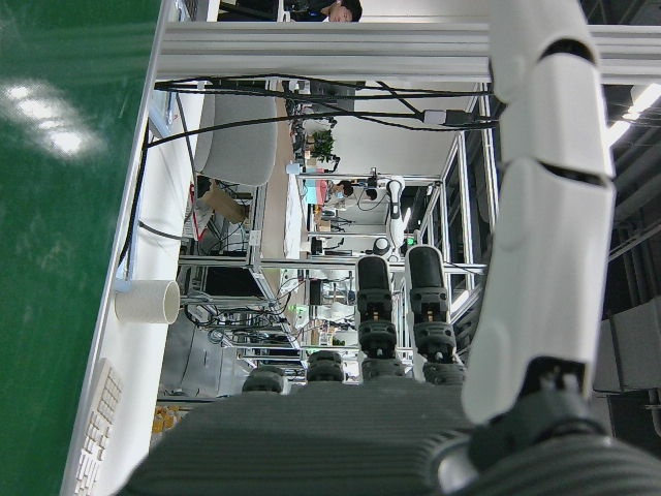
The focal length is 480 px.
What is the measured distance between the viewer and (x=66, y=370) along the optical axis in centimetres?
25.5

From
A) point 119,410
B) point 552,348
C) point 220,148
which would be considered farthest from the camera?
point 220,148

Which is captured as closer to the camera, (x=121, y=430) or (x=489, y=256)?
(x=489, y=256)

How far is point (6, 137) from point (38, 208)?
0.037m

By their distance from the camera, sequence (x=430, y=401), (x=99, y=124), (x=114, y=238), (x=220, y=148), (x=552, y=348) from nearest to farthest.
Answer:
(x=552, y=348) → (x=430, y=401) → (x=99, y=124) → (x=114, y=238) → (x=220, y=148)

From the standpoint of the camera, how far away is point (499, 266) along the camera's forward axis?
0.268ft

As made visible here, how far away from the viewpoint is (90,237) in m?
0.274

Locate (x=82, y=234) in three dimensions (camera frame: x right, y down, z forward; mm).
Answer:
(-138, -10, 264)

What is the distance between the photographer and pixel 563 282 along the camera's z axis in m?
0.073

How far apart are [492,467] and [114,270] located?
28.9 cm

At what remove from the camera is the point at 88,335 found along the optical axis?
0.276m

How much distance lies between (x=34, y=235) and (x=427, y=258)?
18.4 centimetres

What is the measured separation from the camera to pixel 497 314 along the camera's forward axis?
0.262 ft

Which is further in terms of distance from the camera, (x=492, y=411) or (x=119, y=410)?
(x=119, y=410)

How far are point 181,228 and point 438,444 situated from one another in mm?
1218

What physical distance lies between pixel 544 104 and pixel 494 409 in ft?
0.167

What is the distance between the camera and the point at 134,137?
13.09 inches

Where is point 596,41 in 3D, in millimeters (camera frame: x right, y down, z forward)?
(287, -228, 518)

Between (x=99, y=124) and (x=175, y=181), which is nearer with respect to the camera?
(x=99, y=124)

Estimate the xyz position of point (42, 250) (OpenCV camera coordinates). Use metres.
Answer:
(-0.137, 0.000, 0.227)

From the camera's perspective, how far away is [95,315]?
0.285m

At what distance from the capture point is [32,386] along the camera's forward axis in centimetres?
22.5
